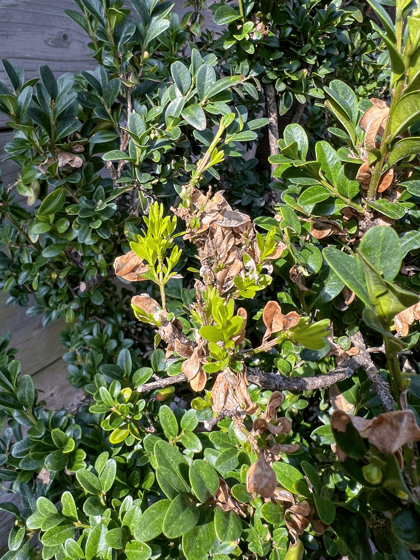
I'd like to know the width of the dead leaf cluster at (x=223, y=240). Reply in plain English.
1.1 in or so.
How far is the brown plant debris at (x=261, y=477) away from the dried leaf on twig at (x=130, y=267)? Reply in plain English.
Roughly 4.2 in in a straight line.
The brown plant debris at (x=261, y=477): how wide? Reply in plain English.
It measures about 0.4 in.
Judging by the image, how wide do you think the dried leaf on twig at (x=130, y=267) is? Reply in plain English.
It's about 0.5 in across.
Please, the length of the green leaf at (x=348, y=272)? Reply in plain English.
That's around 1.0 in.
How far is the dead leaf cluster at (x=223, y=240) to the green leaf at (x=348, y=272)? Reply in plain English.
Somewhere around 2.7 in.
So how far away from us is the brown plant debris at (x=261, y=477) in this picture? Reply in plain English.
Depth: 7.1 in.
